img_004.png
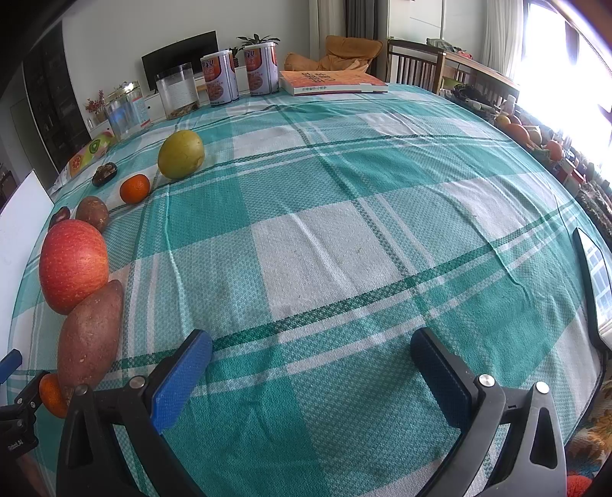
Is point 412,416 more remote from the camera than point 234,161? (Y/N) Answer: N
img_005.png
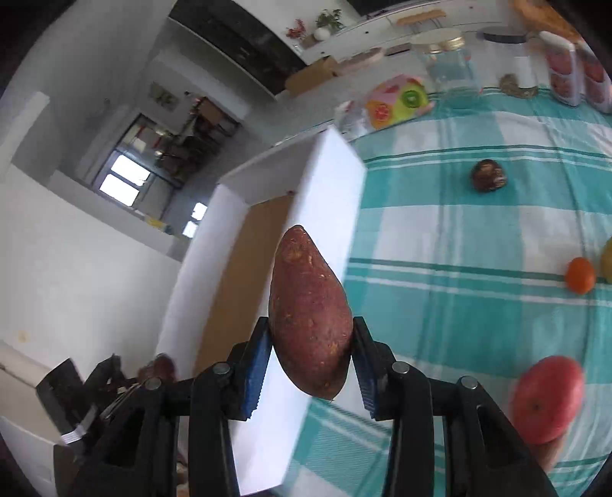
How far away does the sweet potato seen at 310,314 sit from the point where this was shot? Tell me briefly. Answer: About 4 inches.
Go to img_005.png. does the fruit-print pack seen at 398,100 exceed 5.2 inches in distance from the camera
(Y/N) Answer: Y
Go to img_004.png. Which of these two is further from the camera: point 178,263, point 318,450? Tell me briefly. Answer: point 178,263
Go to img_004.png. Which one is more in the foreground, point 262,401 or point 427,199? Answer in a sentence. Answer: Point 262,401 is nearer.
